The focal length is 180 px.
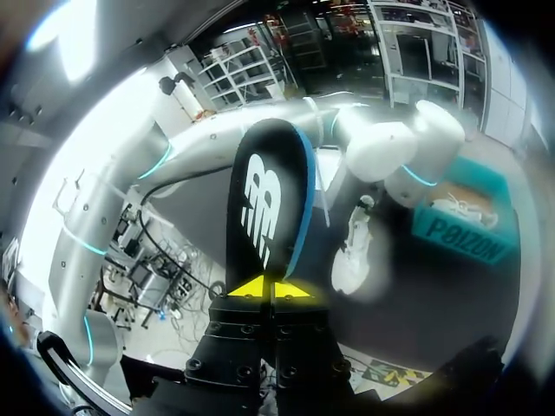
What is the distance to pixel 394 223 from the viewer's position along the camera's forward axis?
0.513 meters

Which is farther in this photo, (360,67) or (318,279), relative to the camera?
(360,67)

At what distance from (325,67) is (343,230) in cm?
532.9

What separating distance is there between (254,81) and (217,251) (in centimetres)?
376.3

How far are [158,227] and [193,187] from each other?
191.0 cm

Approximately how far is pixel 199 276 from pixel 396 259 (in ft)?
5.723

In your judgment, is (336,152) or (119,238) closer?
(336,152)

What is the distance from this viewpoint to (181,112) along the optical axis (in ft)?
12.492

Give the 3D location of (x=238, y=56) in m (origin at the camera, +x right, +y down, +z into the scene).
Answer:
(-0.765, -3.518, 3.046)

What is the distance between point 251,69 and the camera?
11.067ft

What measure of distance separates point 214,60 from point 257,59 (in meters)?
1.139

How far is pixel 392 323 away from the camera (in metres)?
0.349

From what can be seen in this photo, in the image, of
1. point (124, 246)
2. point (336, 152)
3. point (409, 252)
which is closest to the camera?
point (409, 252)

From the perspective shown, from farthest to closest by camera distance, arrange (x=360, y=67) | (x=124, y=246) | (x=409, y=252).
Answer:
(x=360, y=67), (x=124, y=246), (x=409, y=252)

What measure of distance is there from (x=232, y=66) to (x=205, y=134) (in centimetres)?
444.2

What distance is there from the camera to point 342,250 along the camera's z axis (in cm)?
49.4

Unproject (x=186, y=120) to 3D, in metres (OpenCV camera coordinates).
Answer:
(-2.246, -2.350, 4.030)

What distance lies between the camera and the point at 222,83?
3965 millimetres

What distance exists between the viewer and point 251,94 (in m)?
3.882

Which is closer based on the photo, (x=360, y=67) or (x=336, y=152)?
(x=336, y=152)

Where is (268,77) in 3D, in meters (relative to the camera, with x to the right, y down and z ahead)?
(-0.061, -2.622, 2.930)

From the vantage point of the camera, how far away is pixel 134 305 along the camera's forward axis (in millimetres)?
1787

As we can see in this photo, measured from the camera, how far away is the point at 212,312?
0.241 feet
